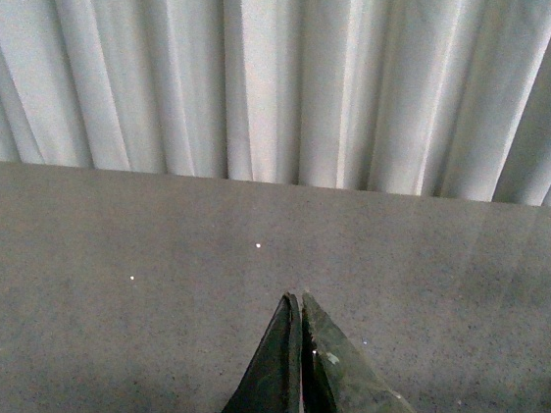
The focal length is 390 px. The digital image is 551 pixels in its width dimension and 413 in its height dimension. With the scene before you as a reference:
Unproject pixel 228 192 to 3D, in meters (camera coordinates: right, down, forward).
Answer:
(-0.082, -0.023, 0.685)

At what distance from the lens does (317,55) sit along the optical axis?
591 millimetres

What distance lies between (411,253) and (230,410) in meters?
0.514

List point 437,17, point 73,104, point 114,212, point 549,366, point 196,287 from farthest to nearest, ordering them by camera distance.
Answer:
point 73,104, point 114,212, point 437,17, point 196,287, point 549,366

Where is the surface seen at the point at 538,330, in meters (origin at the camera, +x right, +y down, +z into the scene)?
(0.279, 0.131, 0.416)

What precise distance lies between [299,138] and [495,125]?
30.0 centimetres

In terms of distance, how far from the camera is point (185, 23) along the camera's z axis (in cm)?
59.1

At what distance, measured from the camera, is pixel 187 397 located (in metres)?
0.336

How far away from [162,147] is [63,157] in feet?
0.638

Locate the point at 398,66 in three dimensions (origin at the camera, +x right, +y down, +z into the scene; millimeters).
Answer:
(181, -207, 592)

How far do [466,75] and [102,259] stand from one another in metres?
0.588

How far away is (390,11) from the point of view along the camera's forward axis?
1.861 ft

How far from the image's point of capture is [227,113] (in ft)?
2.118

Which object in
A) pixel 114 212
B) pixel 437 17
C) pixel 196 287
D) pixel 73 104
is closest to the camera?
pixel 196 287

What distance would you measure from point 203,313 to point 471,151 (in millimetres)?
490

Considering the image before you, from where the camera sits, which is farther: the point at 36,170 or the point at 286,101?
the point at 36,170

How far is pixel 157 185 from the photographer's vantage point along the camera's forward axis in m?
0.703

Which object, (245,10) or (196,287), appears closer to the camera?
(196,287)

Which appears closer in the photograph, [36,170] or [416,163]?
[416,163]

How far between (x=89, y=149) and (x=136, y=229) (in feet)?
0.827

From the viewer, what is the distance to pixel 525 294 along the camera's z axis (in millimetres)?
468

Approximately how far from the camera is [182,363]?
36.8cm

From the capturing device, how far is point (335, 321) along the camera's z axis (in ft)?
1.382
